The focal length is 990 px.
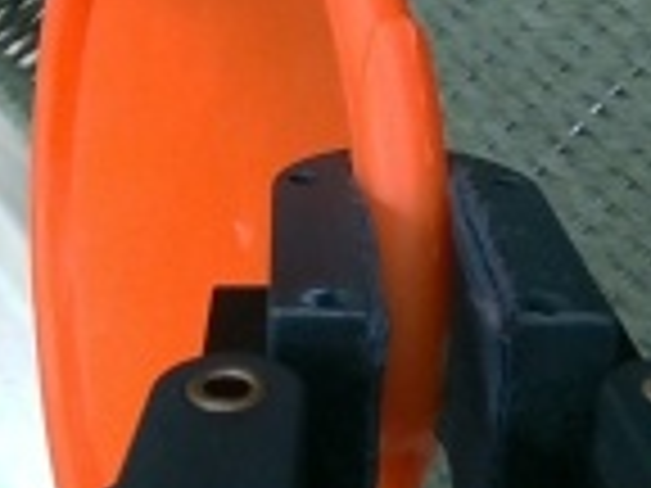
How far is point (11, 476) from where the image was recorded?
1.298ft

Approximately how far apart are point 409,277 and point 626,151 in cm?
28.7

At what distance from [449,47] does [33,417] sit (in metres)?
0.225

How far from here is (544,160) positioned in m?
0.364

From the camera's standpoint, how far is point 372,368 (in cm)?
7.6

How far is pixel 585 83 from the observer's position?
1.210 feet

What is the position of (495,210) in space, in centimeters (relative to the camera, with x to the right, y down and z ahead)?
(1.5, -0.3, 9.0)

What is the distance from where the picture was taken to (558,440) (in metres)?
0.076

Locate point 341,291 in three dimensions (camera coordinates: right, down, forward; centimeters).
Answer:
(0.1, 0.4, 7.8)

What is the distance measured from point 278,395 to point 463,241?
1.02 inches

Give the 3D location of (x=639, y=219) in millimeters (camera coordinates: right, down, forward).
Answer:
(109, -9, 346)

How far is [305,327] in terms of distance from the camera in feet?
0.248

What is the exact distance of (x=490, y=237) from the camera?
0.281 feet

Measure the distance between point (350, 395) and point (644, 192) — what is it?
0.295 metres

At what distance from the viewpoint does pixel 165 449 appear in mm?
65

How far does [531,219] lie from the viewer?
0.090 meters
